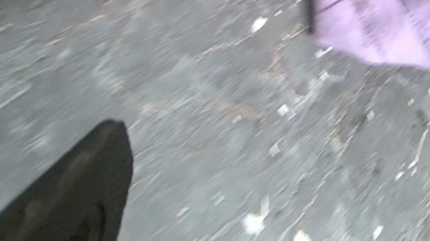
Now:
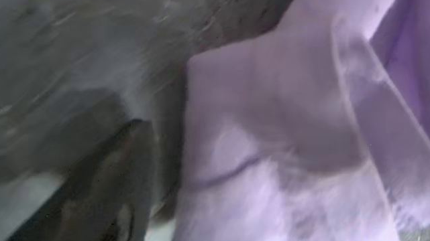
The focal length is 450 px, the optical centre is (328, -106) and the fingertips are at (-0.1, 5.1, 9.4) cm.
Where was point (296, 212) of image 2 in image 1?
[364, 21]
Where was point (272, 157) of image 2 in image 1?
out of view
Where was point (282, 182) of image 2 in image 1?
[356, 8]
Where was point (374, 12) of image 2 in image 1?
out of view
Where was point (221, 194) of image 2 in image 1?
[330, 12]
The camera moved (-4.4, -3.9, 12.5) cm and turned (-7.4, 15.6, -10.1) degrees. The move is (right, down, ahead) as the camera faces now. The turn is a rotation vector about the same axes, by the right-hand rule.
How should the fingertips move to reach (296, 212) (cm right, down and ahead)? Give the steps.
Same point in image 1: (364, 21)
Lens distortion: small
With the camera's turn undone = (364, 21) rotated by (7.4, -15.6, 10.1) degrees = (224, -44)
Disparity in y = -44 - 212 = -256 px
Pixels from centre = -44 - (-106) = 62 px
Depth = (focal length · move down - pixels from centre · move ahead) / disparity = (450 · (-3.9) - 62 · 12.5) / (-256) = (-1755 - 775) / (-256) = -2530 / (-256) = 9.9 cm
Right of the camera ≈ -0.7 cm
Down from the camera ≈ 6.6 cm
From the fingertips = (right, down, depth) - fingertips = (-0.7, 6.6, 9.9) - (-0.1, 5.1, 9.4) = (-0.6, 1.5, 0.5) cm
Is that point where the fingertips would close? maybe
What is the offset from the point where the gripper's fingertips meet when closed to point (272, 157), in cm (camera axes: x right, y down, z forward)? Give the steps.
Same point in image 1: out of view, so can't triangulate
Depth ≈ 9.6 cm
Right of the camera ≈ -1.2 cm
Down from the camera ≈ 5.2 cm
From the fingertips = (right, down, depth) - fingertips = (-1.2, 5.2, 9.6) - (-0.1, 5.1, 9.4) = (-1.1, 0.1, 0.2) cm
Is that point where the fingertips would close? yes
